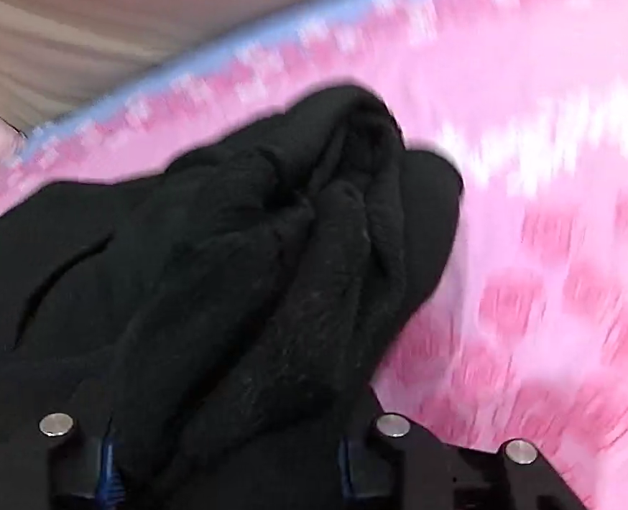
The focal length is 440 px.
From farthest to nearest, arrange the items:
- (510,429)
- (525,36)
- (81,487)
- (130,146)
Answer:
(130,146)
(525,36)
(510,429)
(81,487)

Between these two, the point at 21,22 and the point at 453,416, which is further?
the point at 21,22

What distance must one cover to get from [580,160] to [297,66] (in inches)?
13.61

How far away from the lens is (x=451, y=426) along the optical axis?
0.185 meters

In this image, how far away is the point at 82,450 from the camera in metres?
0.068

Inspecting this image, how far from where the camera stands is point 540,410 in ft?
0.577

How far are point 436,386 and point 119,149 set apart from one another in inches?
17.62

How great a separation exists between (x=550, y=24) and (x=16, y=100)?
85.8cm

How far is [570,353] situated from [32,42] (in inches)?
30.73

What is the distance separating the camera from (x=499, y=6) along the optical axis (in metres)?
0.409

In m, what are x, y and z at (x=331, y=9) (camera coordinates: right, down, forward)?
(0.037, -0.334, 0.543)

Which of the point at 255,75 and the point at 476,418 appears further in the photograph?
the point at 255,75

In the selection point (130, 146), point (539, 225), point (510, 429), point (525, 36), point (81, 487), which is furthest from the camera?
point (130, 146)

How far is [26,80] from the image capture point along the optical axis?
62.0 cm

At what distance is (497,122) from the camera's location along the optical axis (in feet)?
1.015

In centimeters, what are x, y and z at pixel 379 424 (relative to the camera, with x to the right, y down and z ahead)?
(1.4, 3.3, 8.2)

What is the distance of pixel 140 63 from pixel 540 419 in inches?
27.08

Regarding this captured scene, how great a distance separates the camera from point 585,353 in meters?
0.184

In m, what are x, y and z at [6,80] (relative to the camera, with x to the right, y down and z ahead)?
(-0.548, -0.318, 0.613)

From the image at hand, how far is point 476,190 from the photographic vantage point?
278 millimetres

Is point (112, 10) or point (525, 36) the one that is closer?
point (525, 36)

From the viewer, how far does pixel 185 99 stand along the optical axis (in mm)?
528
